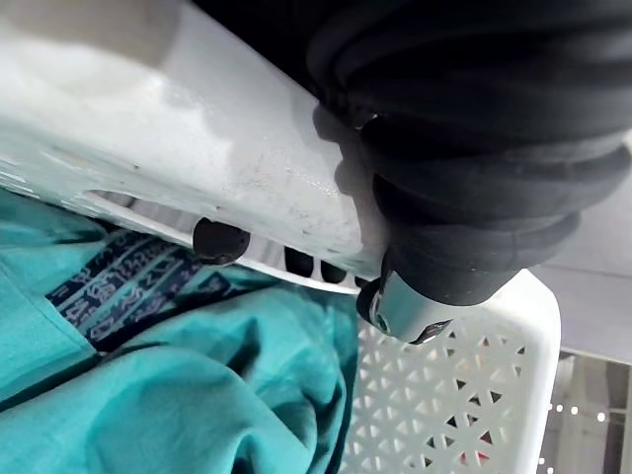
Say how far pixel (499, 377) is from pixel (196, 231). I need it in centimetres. Best guess: 15.8 cm.
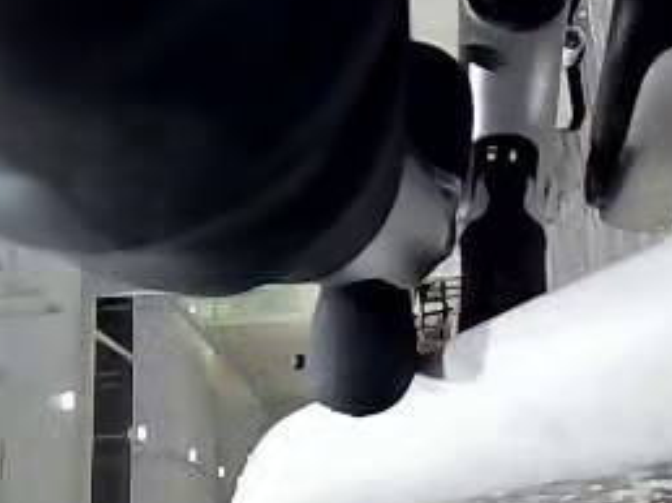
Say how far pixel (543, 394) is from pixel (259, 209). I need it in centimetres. Best guess: 4.5 cm.
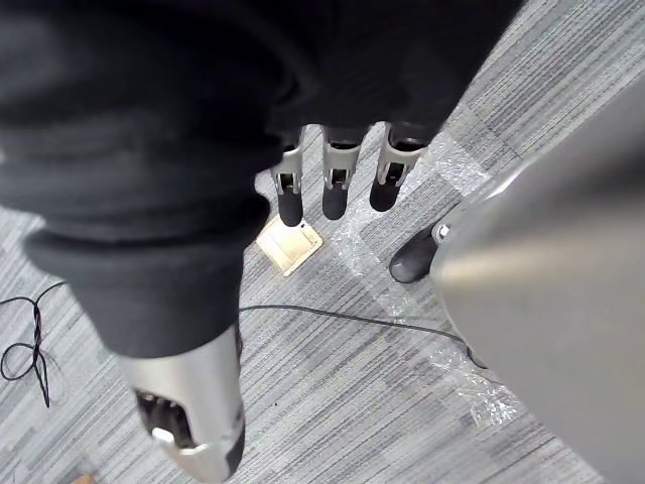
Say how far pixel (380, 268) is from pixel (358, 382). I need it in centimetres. Best guess: 23.4 cm.
